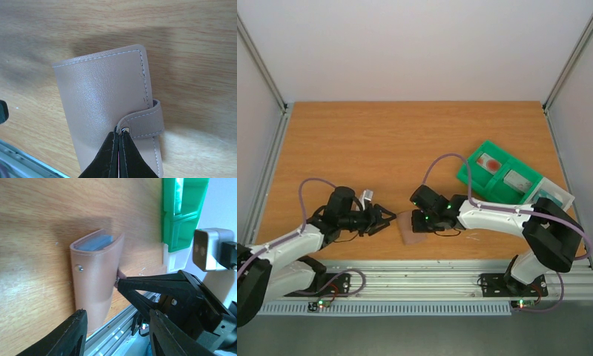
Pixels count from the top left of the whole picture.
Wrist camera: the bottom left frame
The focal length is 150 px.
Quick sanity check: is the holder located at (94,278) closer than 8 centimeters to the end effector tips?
Yes.

